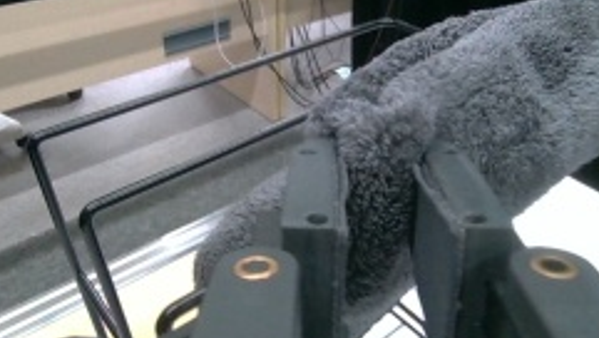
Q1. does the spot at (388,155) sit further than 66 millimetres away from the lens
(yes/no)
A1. Yes

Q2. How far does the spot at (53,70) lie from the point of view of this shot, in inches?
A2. 52.9 inches from the camera.

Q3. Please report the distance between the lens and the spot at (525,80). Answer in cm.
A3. That's 12.6 centimetres.

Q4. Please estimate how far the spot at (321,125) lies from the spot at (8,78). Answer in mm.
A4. I get 1388 millimetres.

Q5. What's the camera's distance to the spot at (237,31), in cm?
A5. Close to 162.4 centimetres.

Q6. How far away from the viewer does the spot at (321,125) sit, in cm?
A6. Close to 10.3 centimetres.

